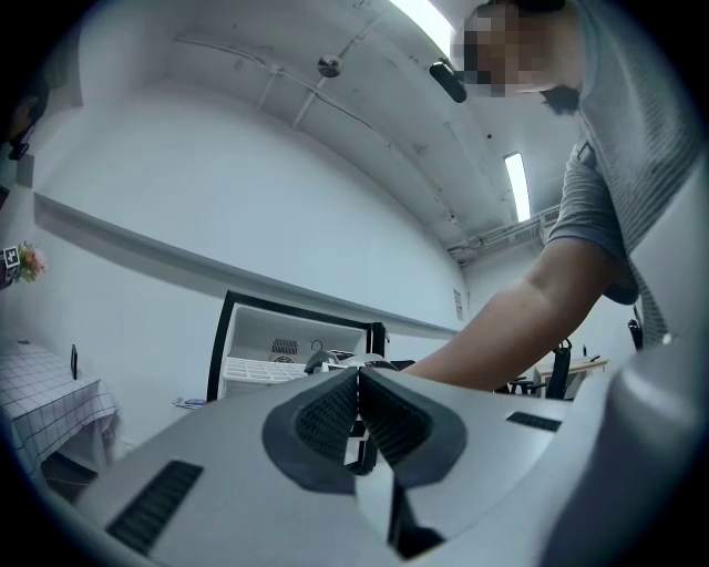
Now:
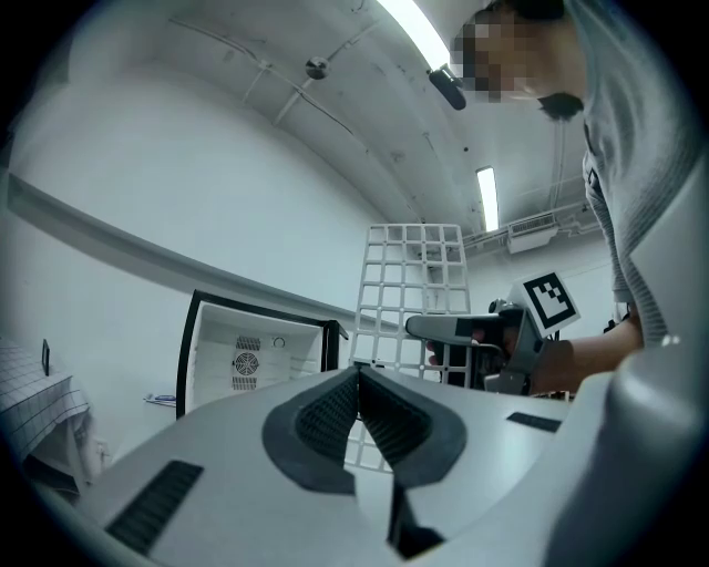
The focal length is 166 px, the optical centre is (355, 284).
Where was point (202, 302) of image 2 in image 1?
[236, 305]
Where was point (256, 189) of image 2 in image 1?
[282, 191]
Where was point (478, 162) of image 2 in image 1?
[504, 148]
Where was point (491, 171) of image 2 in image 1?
[519, 156]
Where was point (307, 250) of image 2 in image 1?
[337, 250]
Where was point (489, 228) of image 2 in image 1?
[520, 218]
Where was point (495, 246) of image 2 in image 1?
[527, 237]
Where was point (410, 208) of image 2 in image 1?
[438, 202]
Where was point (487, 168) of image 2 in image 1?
[515, 154]
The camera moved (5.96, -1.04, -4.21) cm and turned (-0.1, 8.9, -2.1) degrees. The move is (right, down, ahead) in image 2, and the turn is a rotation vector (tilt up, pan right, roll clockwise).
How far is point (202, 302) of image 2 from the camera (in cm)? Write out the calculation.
In image 1: (236, 305)
Lens distortion: too large to triangulate
Estimated depth ~ 31.7 cm
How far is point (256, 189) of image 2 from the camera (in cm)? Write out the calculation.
In image 1: (282, 191)
Lens distortion: too large to triangulate
Estimated depth ~ 102.2 cm
